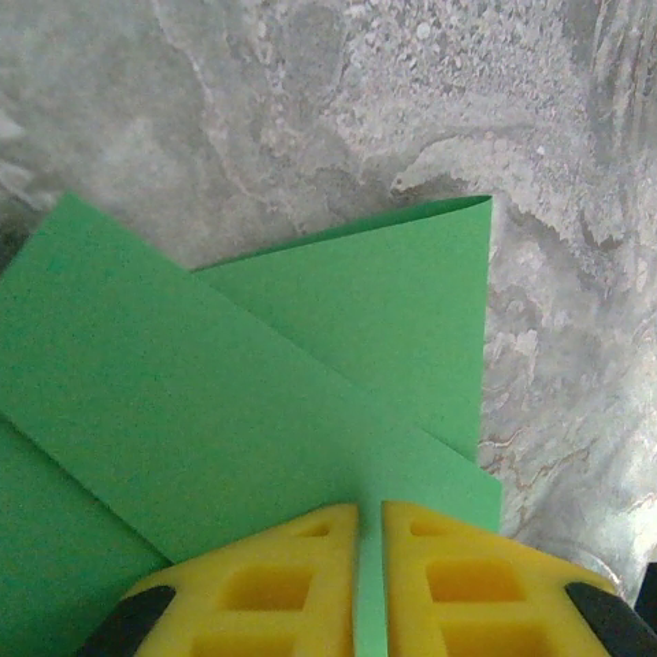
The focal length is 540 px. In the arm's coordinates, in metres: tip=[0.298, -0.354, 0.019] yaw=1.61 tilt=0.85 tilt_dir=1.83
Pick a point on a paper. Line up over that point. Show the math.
Paper: at (256, 370)
Going straight down, the gripper lands at: (343, 518)
Gap right in the picture ≈ -0.023 m
Gap up in the picture ≈ 0.037 m
Picture right, in the arm's axes = (cos(yaw), sin(yaw)) = (cos(1.61), sin(1.61)) = (-0.039, 0.999)
Picture up, in the arm's axes = (-sin(yaw), cos(yaw)) = (-0.999, -0.039)
Move = gap right × picture right + gap up × picture up = -0.023 × (-0.039, 0.999) + 0.037 × (-0.999, -0.039) = (-0.036, -0.024) m
New position = tip + move = (0.298, -0.354) + (-0.036, -0.024) = (0.262, -0.378) m
Length of the move = √((-0.036)² + (-0.024)²) = 0.043 m
Lined up already (within 0.02 m)? 0.043 ≥ 0.02, so no
